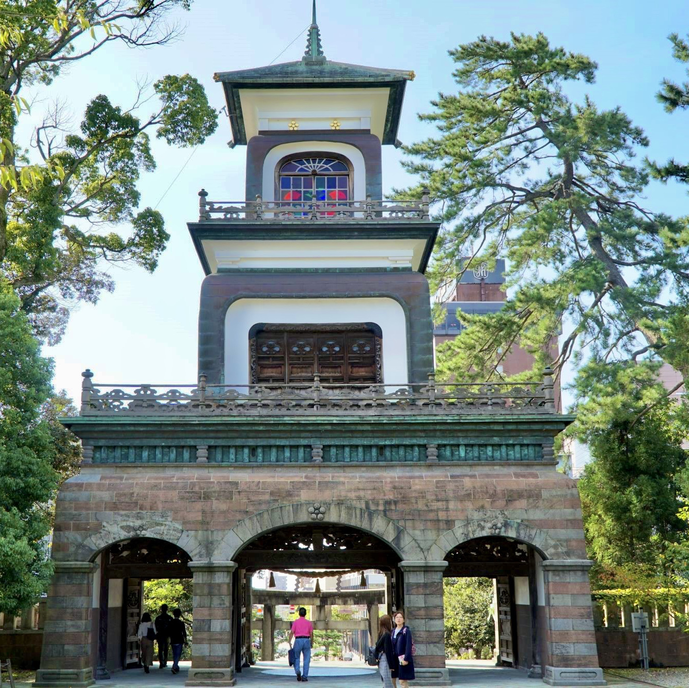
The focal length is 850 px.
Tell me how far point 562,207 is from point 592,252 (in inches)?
72.2

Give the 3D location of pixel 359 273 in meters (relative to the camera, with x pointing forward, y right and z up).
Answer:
(20.42, 0.35, 1.70)

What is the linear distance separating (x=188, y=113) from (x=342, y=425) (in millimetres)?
13003

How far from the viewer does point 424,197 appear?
816 inches

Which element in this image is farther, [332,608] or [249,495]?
[332,608]

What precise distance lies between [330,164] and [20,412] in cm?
1022

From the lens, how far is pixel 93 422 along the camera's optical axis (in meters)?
16.9

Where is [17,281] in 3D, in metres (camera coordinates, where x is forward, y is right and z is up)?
(23.27, -8.96, 1.73)

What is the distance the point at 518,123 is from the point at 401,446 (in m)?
16.5

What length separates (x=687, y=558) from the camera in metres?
18.4

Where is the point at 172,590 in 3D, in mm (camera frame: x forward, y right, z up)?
(27609, -5600, -8009)

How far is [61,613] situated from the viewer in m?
16.0

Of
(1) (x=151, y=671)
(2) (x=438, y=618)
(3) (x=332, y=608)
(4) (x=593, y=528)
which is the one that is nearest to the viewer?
(2) (x=438, y=618)

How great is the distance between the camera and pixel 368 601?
23.8m

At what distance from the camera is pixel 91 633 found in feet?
53.4

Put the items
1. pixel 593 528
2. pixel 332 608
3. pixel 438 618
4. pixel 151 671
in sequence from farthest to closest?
pixel 332 608 > pixel 593 528 > pixel 151 671 > pixel 438 618

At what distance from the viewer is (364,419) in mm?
17000

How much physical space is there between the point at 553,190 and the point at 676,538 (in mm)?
12363

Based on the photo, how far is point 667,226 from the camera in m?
25.2

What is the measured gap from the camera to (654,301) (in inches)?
968

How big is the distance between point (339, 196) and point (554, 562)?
10.6m

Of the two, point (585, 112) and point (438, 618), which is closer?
point (438, 618)
